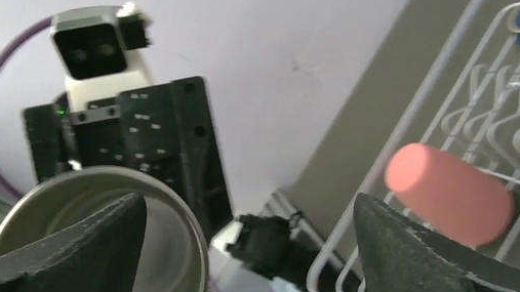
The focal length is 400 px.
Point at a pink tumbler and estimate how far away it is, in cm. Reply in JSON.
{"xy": [449, 195], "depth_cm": 36.8}
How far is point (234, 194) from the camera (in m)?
0.934
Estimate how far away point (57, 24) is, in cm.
26.0
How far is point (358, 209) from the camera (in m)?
0.144
